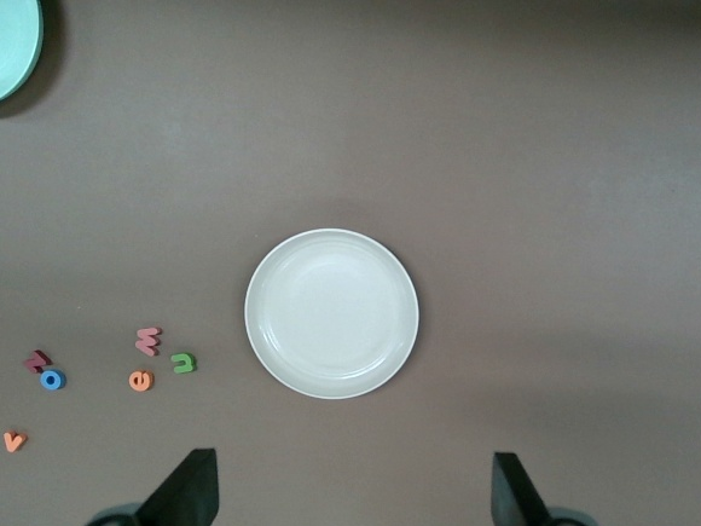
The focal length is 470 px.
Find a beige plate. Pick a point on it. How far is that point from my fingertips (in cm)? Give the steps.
Where the fingertips would meet: pixel (358, 462), depth: about 16.4 cm
Beige plate: pixel (332, 312), depth: about 55.3 cm
Ahead = object depth - fingertip depth = 55.3 - 16.4 = 38.9 cm
Right of the fingertips: about -5.6 cm
Down from the fingertips: about -3.6 cm
Total distance = sqrt(ahead^2 + right^2 + down^2) = sqrt(38.9^2 + (-5.6)^2 + (-3.6)^2) = 39.5 cm
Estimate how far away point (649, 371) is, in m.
0.559
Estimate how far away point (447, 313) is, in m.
0.556
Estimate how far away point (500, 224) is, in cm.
53.8
